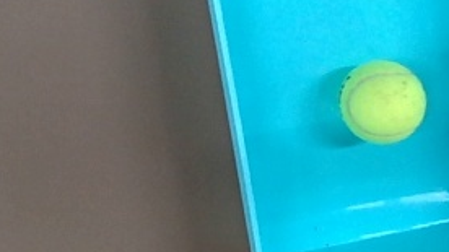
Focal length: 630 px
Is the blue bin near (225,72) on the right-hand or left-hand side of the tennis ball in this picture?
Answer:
left
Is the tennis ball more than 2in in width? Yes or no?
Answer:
yes
